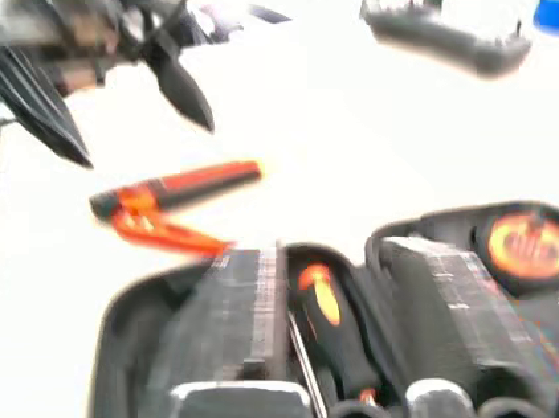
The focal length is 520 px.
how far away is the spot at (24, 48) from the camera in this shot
It's about 272 mm away.
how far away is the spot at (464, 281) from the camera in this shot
It's about 81 mm away.
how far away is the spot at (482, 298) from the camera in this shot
It's about 78 mm away.
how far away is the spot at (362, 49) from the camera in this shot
It's about 732 mm away.
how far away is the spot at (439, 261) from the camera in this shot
It's about 87 mm away.
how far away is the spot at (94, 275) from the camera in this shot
It's about 357 mm away.
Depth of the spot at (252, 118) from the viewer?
It's about 551 mm away.
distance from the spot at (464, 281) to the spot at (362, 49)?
About 696 mm.
